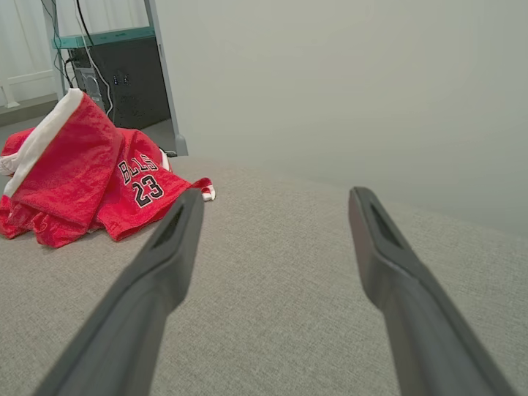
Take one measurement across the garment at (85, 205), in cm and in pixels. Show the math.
Actual size: about 16.1 cm
Opposite edges: (57, 247), (136, 130)
Size in pixels = sqrt((136 - 57)^2 + (247 - 130)^2) = 141 px
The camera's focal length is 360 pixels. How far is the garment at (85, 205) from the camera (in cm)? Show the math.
Distance = focal length * actual size / size in pixels = 360 * 16.1 / 141 = 41.1 cm
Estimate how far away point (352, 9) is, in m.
0.652
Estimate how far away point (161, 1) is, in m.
0.950
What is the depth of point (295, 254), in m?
0.340
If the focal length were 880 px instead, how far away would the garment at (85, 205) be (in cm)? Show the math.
Distance = focal length * actual size / size in pixels = 880 * 16.1 / 141 = 100.5 cm
